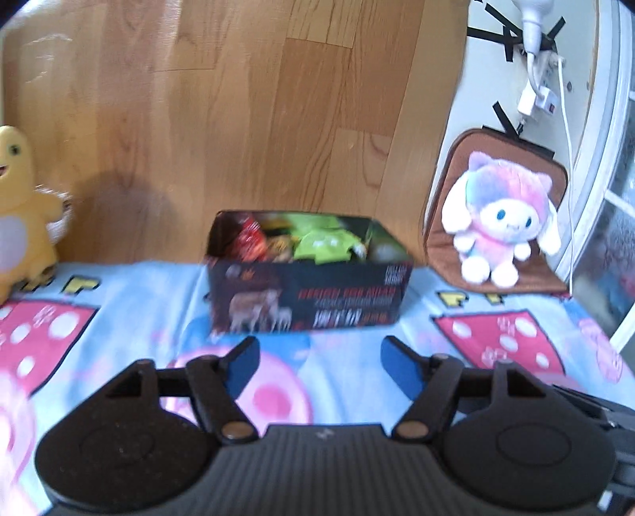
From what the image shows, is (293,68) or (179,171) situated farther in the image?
(179,171)

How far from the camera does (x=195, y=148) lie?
13.55 inches

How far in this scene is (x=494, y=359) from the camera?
0.29 metres

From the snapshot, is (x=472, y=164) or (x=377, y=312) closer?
(x=377, y=312)

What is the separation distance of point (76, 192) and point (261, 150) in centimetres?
29.9

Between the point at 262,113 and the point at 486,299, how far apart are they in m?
0.41

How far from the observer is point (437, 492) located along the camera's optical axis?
38 millimetres

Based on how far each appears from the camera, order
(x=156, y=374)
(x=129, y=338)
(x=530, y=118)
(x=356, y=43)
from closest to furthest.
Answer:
1. (x=156, y=374)
2. (x=129, y=338)
3. (x=356, y=43)
4. (x=530, y=118)

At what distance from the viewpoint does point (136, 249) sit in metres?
0.35

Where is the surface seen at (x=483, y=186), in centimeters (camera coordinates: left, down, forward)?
(-22.0, -12.1, 35.7)

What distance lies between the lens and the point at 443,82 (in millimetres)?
342

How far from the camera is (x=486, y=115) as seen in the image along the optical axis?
38.5 centimetres

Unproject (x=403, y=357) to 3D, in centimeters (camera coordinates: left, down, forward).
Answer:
(-3.4, 3.6, 12.1)

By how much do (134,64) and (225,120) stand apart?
161 mm

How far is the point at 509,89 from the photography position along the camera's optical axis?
1.176ft

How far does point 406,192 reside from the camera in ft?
1.47

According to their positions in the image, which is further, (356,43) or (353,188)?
(353,188)

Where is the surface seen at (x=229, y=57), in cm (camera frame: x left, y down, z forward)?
(11.8, -26.8, 28.2)

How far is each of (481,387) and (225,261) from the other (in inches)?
8.10

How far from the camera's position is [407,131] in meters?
0.39

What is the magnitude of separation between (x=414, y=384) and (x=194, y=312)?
0.25 m

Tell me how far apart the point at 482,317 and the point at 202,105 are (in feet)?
1.52

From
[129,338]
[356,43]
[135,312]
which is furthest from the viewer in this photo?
[356,43]
